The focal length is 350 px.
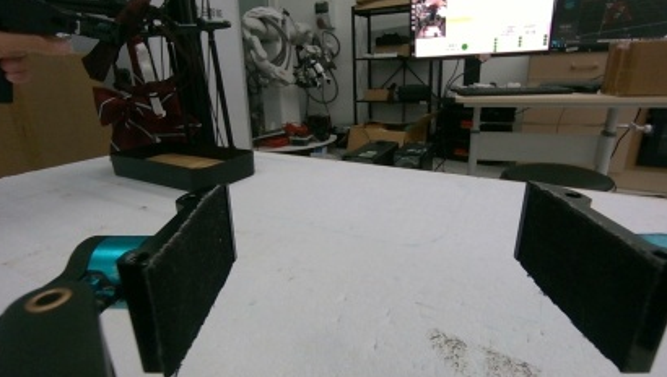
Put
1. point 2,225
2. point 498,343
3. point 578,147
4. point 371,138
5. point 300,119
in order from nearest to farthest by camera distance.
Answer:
point 498,343 < point 2,225 < point 578,147 < point 371,138 < point 300,119

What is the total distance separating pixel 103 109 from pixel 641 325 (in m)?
0.629

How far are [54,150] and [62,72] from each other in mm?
339

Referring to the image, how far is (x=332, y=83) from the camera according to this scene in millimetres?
3488

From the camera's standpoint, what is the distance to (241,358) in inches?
6.91

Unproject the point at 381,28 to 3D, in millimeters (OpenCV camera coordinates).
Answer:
(442, -1475, 3231)

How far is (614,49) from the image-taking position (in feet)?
4.073

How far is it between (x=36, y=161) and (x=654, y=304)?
6.198 feet

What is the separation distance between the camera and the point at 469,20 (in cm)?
155.7

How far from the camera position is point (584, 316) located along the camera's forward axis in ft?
0.261

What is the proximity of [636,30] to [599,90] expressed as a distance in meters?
0.301

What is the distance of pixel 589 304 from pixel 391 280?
160 mm

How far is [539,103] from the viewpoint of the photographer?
1.256 m

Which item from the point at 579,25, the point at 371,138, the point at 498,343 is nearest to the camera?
the point at 498,343

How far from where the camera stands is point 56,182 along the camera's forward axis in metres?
0.474

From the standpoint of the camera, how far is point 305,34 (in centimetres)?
323.0

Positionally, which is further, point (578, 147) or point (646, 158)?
point (646, 158)

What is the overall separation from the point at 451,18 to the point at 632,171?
1.427 metres

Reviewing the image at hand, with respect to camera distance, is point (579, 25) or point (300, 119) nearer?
point (579, 25)

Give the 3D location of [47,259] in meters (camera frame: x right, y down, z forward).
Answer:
(-0.224, 0.055, 0.278)

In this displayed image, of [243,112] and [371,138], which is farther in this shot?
[371,138]

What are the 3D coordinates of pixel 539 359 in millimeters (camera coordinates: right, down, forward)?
(98, 82, 166)

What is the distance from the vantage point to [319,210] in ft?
1.149
